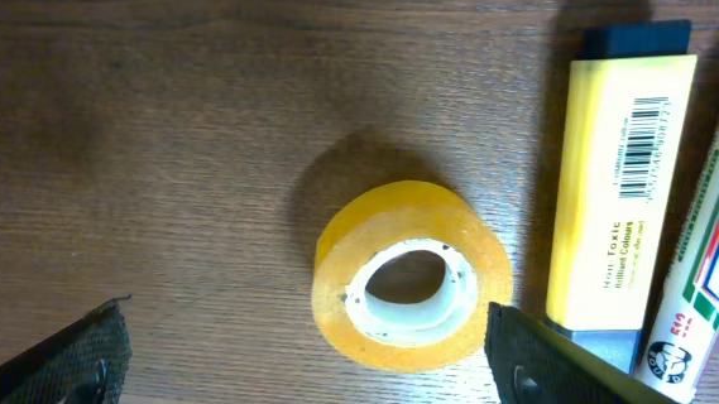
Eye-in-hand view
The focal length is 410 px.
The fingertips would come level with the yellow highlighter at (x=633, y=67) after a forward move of 2.7 centimetres.
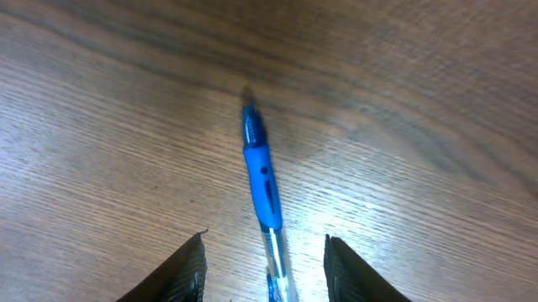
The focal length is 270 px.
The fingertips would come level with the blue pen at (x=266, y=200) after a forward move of 2.6 centimetres.
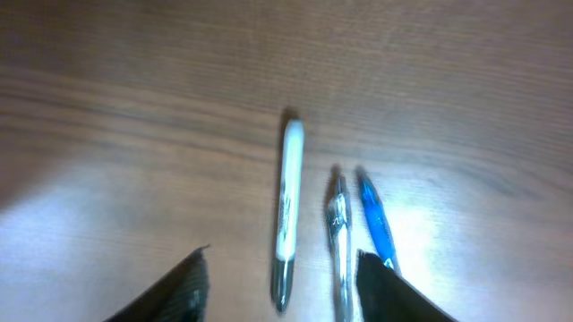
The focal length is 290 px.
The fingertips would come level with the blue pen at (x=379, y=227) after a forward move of 6.9 centimetres.
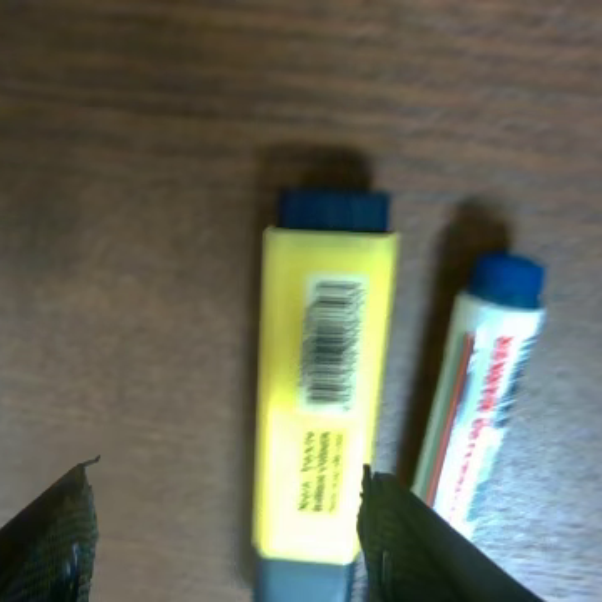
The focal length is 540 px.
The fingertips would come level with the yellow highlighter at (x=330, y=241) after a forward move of 2.7 centimetres.
